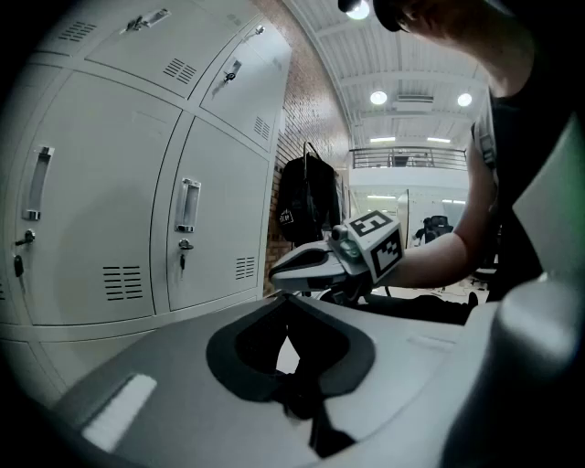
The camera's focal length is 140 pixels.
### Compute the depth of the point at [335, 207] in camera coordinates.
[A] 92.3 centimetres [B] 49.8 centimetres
A

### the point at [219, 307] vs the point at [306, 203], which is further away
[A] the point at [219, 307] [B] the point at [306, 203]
B

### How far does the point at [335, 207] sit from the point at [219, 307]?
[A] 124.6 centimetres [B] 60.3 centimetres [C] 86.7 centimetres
C

